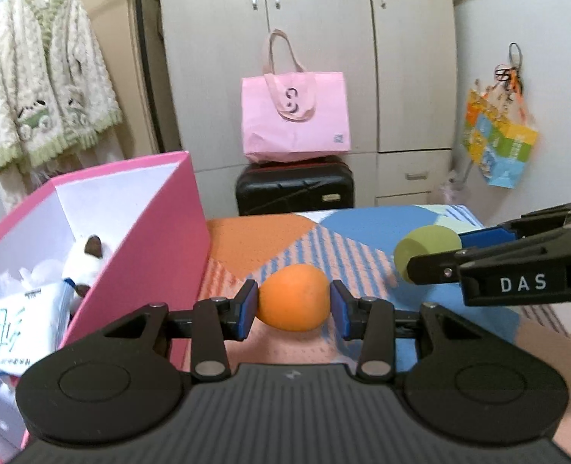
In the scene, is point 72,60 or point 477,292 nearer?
point 477,292

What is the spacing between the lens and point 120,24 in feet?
2.341

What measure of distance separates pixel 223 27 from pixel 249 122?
34.1cm

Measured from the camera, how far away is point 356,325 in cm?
10.0

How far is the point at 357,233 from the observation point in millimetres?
306

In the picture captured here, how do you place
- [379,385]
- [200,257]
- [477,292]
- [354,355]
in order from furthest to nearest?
[200,257] > [354,355] > [477,292] > [379,385]

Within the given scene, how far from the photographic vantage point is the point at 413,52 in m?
0.762

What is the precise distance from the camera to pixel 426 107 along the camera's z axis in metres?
0.873

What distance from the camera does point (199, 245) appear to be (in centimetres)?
26.6

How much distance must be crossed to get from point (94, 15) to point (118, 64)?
0.272 meters

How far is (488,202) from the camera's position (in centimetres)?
78.9

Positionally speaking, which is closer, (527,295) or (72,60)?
(527,295)

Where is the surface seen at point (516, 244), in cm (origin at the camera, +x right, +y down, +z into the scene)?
(9.5, 0.6, 8.8)

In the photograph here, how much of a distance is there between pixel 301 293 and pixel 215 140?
0.873 metres

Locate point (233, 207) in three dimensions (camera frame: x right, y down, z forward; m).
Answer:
(-0.196, -0.091, 1.047)

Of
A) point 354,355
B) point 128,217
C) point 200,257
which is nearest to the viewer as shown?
point 354,355

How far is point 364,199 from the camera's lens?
1.065 meters

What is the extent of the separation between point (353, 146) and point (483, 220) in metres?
0.550

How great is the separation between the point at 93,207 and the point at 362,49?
2.909ft

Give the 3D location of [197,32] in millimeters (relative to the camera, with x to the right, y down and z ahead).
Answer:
(-283, -629, 701)

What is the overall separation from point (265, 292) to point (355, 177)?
3.075 ft

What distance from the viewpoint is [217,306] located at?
106 mm
